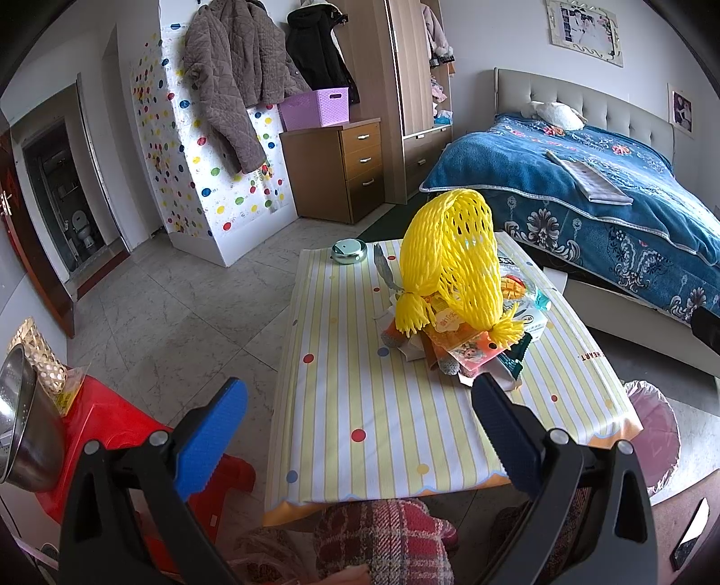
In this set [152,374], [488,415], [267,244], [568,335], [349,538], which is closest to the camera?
[488,415]

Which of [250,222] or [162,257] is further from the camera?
[162,257]

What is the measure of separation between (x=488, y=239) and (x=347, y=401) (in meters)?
0.226

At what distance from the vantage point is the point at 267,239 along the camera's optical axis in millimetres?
1578

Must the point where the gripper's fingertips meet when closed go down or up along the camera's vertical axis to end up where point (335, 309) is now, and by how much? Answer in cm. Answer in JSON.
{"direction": "up", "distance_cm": 2.7}

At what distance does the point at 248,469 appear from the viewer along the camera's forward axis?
60.8 centimetres

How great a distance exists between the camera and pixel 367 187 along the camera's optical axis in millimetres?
1537

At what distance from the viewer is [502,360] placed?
11.58 inches

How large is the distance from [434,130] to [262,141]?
1.285 meters

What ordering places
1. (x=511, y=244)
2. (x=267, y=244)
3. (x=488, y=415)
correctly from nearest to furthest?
1. (x=488, y=415)
2. (x=511, y=244)
3. (x=267, y=244)

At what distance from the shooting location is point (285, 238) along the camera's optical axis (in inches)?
61.44

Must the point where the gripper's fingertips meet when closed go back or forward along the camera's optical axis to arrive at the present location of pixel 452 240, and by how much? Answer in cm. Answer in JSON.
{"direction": "forward", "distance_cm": 11.4}

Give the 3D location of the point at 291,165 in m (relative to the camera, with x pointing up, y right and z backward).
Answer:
(0.830, -0.406, -1.486)

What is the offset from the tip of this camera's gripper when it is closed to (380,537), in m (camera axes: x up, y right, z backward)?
(-0.153, 0.018, -0.033)

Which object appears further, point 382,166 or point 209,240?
point 382,166

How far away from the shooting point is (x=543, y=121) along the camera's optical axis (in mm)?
1349

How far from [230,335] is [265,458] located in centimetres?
54.4

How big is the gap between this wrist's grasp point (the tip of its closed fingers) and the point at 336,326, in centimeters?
26.5

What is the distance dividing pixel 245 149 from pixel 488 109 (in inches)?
83.25

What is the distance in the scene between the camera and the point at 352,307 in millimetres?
421

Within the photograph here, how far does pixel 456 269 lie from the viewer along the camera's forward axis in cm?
25.2

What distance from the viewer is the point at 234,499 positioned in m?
0.569

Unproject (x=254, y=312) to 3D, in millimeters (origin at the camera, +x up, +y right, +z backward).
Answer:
(-36, -442, -1113)

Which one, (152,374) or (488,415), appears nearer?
(488,415)

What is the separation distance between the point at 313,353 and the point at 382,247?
0.902 ft

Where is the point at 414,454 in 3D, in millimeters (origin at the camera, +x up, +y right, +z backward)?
(-149, 55, -243)

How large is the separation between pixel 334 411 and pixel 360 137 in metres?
1.443
